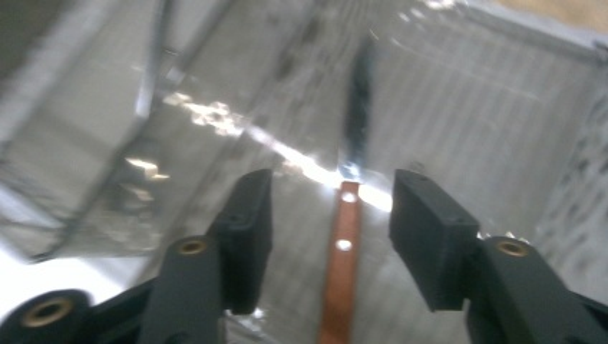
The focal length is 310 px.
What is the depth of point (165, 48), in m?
0.23
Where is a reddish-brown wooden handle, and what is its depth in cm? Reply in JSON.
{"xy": [339, 294], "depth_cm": 17.3}
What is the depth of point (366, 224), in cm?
18.6
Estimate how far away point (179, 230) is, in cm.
19.7
